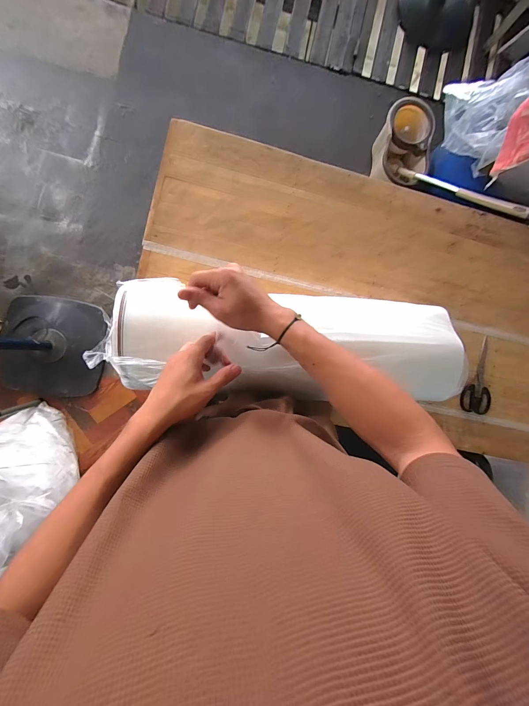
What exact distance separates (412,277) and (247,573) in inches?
26.71

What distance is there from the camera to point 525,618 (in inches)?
6.21

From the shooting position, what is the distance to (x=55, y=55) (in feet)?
4.408

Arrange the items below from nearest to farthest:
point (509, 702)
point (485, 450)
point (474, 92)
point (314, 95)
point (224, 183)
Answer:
point (509, 702)
point (224, 183)
point (485, 450)
point (474, 92)
point (314, 95)

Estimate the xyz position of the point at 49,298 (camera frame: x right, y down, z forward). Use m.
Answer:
(-0.995, -0.252, 1.362)

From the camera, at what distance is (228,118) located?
1400mm

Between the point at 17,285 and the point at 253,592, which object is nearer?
the point at 253,592

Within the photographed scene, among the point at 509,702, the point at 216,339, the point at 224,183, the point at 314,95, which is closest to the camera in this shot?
the point at 509,702

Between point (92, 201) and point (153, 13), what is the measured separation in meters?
0.945

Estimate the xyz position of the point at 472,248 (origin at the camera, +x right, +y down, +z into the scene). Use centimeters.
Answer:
(48.5, -24.5, 68.7)

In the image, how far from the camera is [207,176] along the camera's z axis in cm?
62.5

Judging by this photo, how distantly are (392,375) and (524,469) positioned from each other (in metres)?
0.621

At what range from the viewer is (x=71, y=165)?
1.355 m

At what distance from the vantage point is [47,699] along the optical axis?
158 millimetres

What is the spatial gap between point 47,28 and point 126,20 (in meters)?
0.364

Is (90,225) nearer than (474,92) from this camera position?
No

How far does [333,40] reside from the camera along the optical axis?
1.490m

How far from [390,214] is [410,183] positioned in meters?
0.903

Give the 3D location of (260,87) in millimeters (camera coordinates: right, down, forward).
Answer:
(-20, -1292, 1435)

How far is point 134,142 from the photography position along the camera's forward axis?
136.0 cm

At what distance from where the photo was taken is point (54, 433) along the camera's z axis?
124.2 cm
